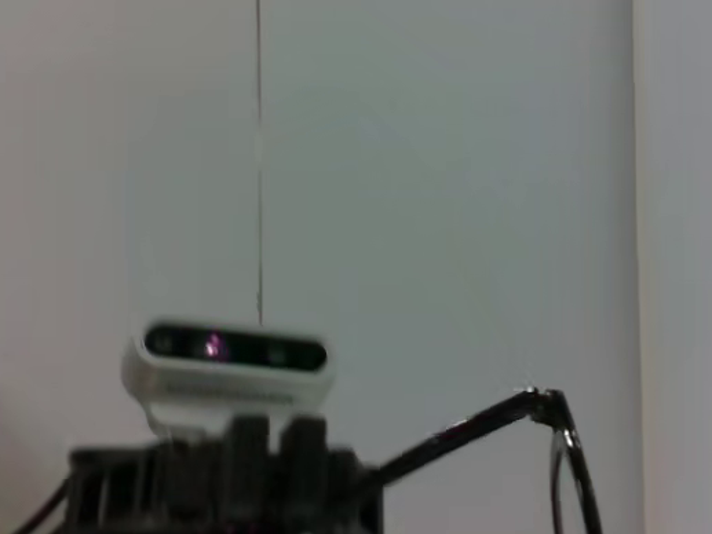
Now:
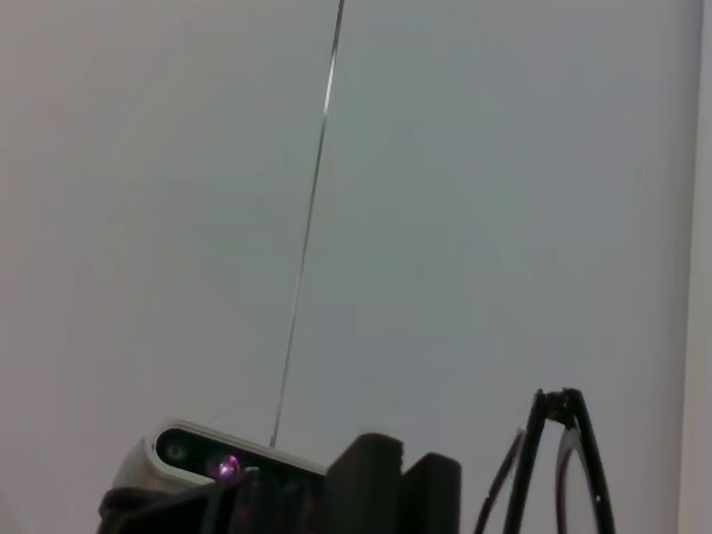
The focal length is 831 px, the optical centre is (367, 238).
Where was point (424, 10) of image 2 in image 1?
out of view
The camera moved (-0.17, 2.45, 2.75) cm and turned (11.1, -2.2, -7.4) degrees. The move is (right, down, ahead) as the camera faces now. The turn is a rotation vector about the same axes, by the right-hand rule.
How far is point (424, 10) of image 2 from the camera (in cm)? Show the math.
Same point in image 1: out of view, so can't triangulate
Depth by eye: about 65.0 cm
